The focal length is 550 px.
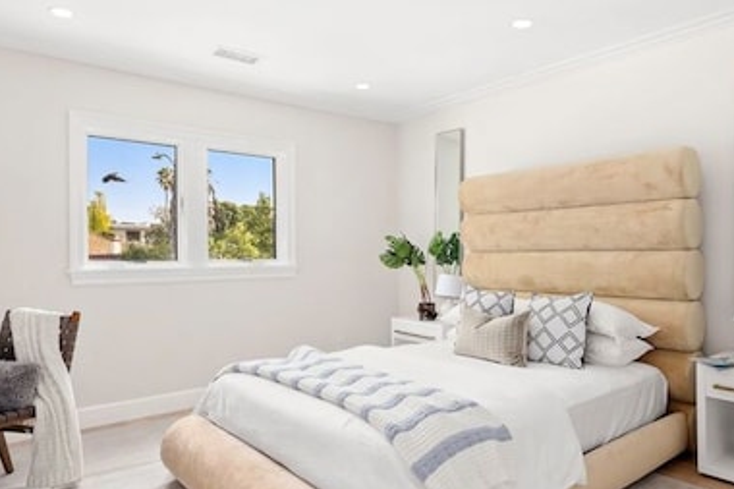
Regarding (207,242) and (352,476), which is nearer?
(352,476)

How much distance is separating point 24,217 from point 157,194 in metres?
0.91

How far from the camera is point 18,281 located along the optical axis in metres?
3.76

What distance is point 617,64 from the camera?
12.0 ft

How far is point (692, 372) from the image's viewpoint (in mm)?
3038

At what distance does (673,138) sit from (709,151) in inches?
9.6

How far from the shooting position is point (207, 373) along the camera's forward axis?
14.7ft

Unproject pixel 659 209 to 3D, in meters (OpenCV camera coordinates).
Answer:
(1.75, -0.20, 3.17)

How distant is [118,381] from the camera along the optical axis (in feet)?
13.4

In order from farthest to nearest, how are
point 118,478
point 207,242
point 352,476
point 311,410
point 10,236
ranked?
point 207,242, point 10,236, point 118,478, point 311,410, point 352,476

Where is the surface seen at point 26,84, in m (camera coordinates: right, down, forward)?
(-2.20, -1.04, 3.82)

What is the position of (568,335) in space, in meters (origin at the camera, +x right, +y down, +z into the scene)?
(1.14, 0.51, 3.03)

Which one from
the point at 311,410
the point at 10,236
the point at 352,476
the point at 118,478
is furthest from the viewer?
the point at 10,236

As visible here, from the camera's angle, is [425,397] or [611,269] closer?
[425,397]

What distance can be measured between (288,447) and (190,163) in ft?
9.41

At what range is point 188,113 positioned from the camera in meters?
4.46

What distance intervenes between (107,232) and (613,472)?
3.68m

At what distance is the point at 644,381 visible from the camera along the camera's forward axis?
2919 millimetres

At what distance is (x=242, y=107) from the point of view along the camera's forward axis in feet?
15.5

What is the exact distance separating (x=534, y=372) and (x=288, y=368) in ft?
4.16

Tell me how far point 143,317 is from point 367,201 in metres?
2.25

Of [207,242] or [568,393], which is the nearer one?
[568,393]

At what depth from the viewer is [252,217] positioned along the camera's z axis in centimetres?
488
